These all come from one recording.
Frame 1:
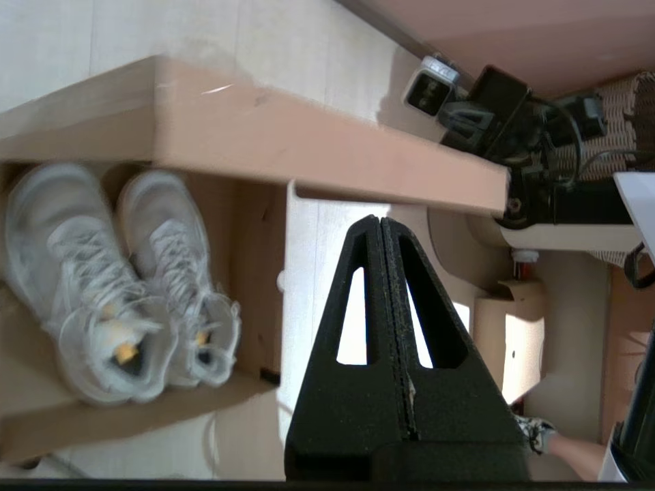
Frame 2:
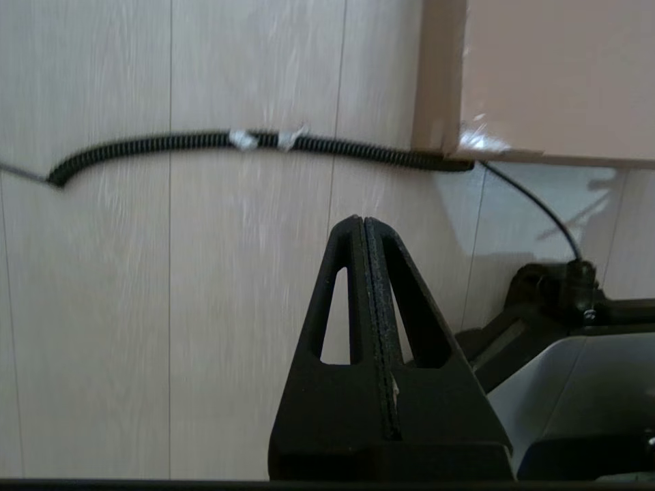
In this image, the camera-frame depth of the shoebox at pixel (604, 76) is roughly 0.43 m.
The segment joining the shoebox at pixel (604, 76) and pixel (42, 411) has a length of 0.79 m.
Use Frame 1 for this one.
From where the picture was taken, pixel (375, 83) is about 0.93 m away.
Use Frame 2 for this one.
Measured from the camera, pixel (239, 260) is 0.57 m away.
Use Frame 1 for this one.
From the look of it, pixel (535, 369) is 1.31 m from the camera.
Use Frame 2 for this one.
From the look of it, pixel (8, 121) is 0.51 m from the camera.
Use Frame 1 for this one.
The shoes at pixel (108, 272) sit 0.48 m from the camera.
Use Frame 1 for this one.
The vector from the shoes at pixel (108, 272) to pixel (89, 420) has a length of 0.18 m.
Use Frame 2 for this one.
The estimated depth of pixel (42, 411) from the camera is 0.60 m.
